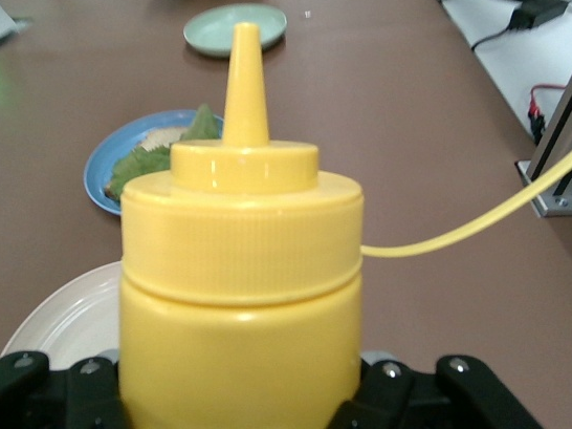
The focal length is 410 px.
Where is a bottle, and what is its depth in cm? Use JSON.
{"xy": [240, 273], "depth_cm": 7.7}
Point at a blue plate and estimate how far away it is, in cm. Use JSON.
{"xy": [103, 178], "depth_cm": 50.8}
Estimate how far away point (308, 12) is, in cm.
86.0
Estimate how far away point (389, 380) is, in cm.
10.5
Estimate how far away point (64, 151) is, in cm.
57.7
